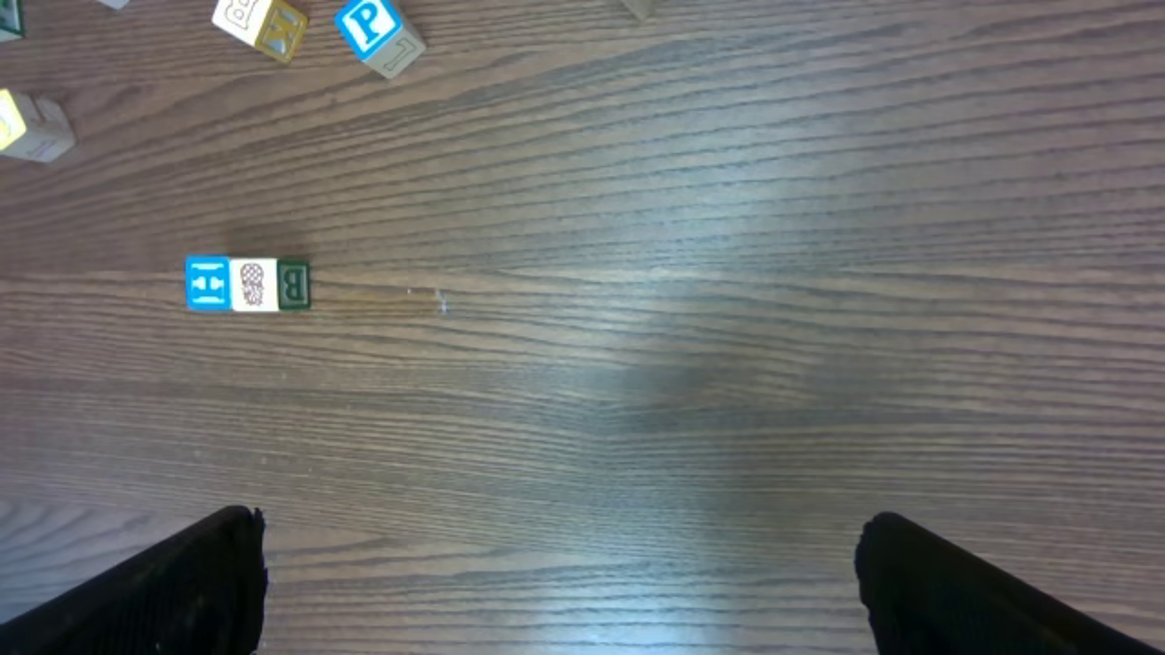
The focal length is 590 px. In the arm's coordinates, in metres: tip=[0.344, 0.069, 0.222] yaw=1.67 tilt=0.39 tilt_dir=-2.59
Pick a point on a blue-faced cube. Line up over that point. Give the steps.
Blue-faced cube: pixel (208, 266)
Spot straight below the gripper: (654, 354)
Error right in the image ≈ -0.255 m
Error up in the image ≈ 0.047 m
Image right, in the arm's axes = (cos(yaw), sin(yaw)) = (cos(1.67), sin(1.67)) = (-0.099, 0.995)
Image up, in the arm's axes = (-sin(yaw), cos(yaw)) = (-0.995, -0.099)
Move = error right × image right + error up × image up = -0.255 × (-0.099, 0.995) + 0.047 × (-0.995, -0.099) = (-0.022, -0.258) m
Goal = tip + move = (0.344, 0.069) + (-0.022, -0.258) = (0.322, -0.189) m
Length of the move = √((-0.022)² + (-0.258)²) = 0.259 m
Lined up before moving (within 0.02 m)? 0.259 ≥ 0.02, so no
